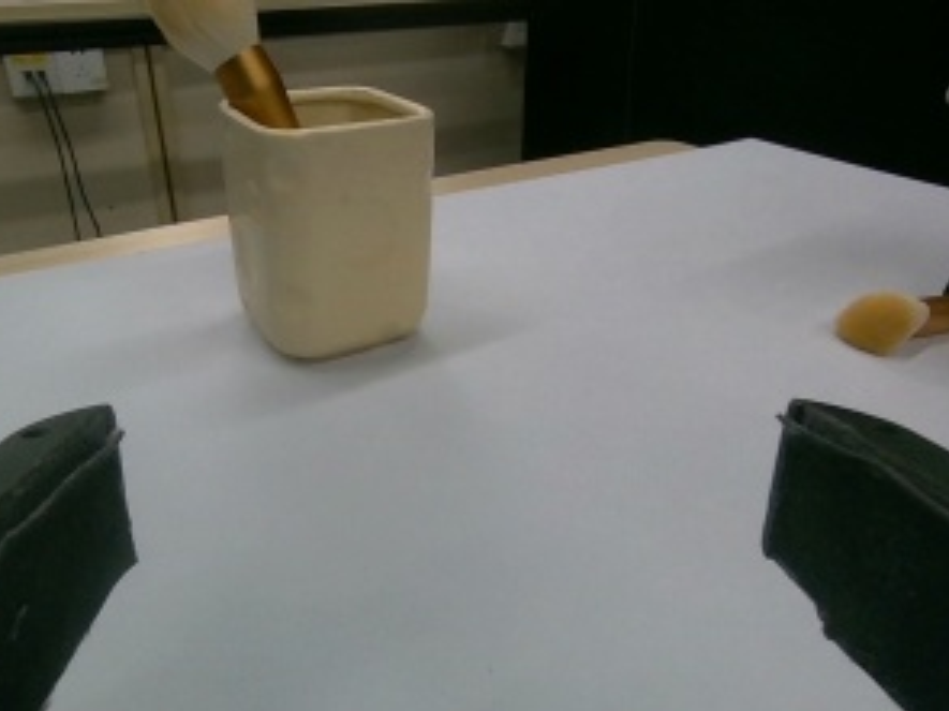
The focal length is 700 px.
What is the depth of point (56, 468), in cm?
7.8
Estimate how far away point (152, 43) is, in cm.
103.7
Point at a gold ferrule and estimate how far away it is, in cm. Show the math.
Position in the image: (249, 78)
Edges: (237, 109), (281, 82)
Span in the image = √((281 - 237)² + (109 - 82)²) = 52 px
Real span ≈ 2.3 cm
Distance from the camera = focal length × real span / span in the image = 700 × 2.3 / 52 = 31.0 cm
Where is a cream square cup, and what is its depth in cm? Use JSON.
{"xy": [332, 178], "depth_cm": 28.8}
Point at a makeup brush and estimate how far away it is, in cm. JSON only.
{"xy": [204, 43], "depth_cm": 29.4}
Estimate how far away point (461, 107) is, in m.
1.821
